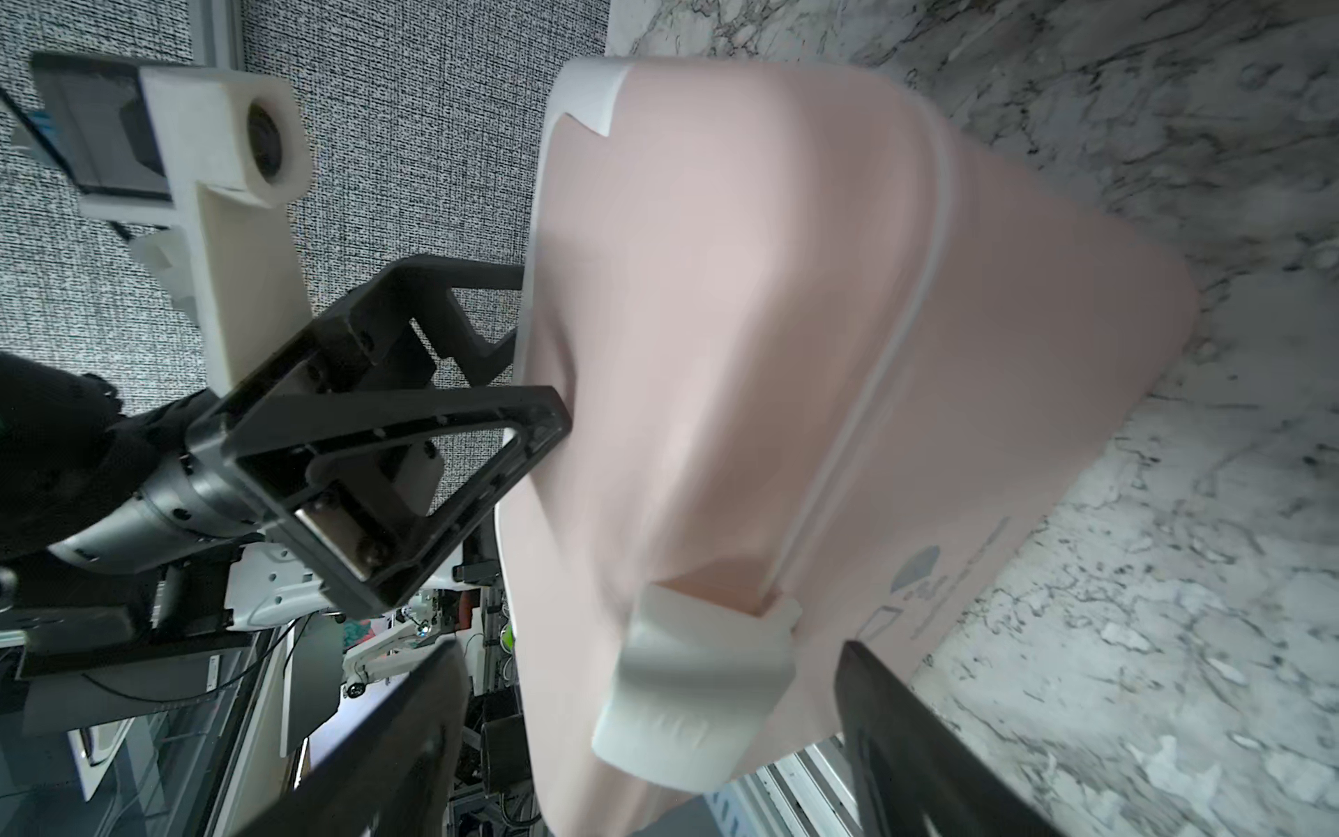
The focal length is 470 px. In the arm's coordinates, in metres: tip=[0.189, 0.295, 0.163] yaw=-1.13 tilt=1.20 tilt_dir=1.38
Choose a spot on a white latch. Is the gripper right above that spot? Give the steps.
White latch: pixel (695, 688)
Going straight down, the gripper lands at: (662, 671)
Offset right in the picture ~ 0.007 m
Offset up in the picture ~ -0.001 m
Picture right, in the arm's axes = (cos(yaw), sin(yaw)) = (cos(-1.13), sin(-1.13)) = (0.427, -0.904)
Picture up, in the arm's axes = (-sin(yaw), cos(yaw)) = (0.904, 0.427)
Move = offset right * picture right + offset up * picture up = 0.007 * (0.427, -0.904) + (-0.001) * (0.904, 0.427) = (0.002, -0.007) m
New position = tip + move = (0.189, 0.295) + (0.002, -0.007) = (0.191, 0.288) m
Length of the move = sqrt(0.002**2 + (-0.007)**2) = 0.007 m
Lined up (within 0.02 m)? 0.007 < 0.02, so yes
